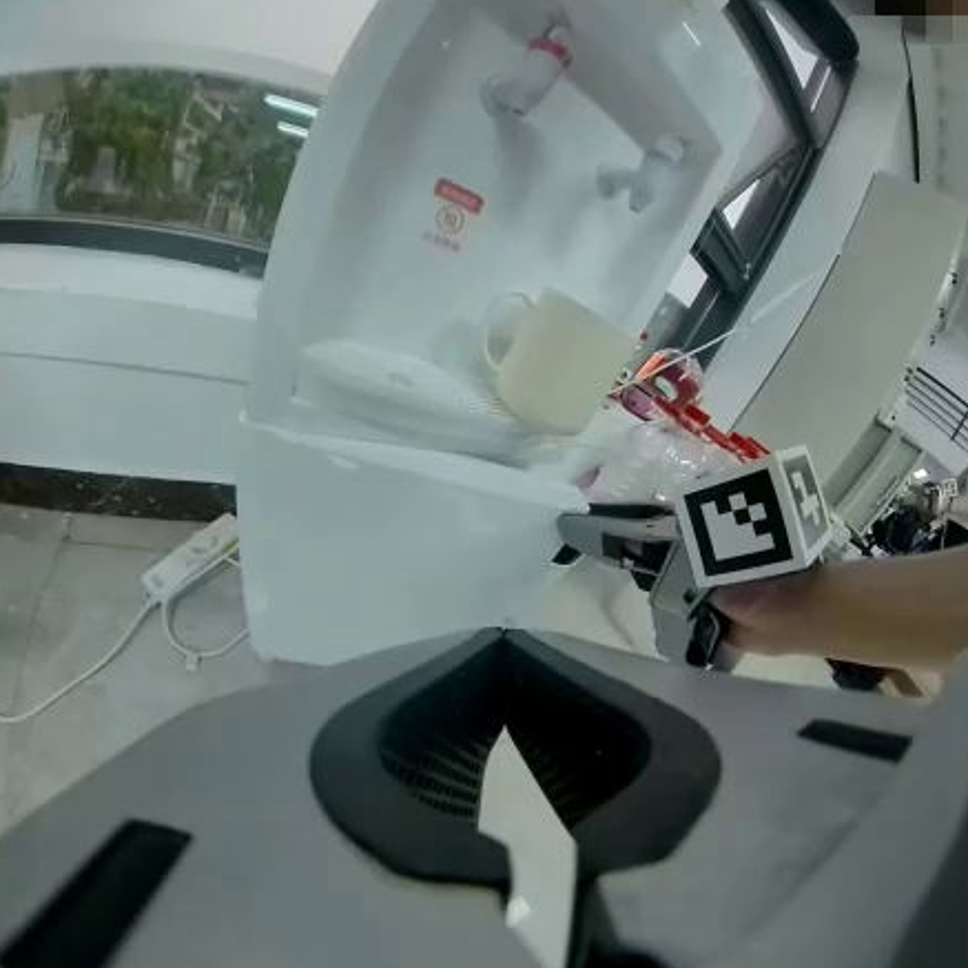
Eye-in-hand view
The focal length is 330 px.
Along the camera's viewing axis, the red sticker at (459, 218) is 197 millimetres out.
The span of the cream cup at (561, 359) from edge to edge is 109 millimetres.
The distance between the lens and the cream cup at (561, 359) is 220 millimetres.
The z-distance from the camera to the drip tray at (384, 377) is 207 millimetres.
